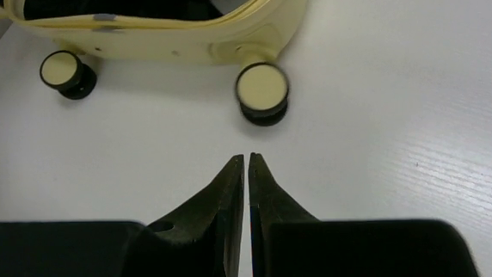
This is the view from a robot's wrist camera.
If the image is split into two equal columns numbered 0 and 1 from the right, which holds the black-and-cream wheel at pixel (x=63, y=72), column 0 or column 1?

Column 1

If x increases rightward in the image, is the image x of the black-and-cream wheel at pixel (x=63, y=72) minus the image x of the cream-faced wheel at pixel (x=261, y=91) negative or positive?

Negative

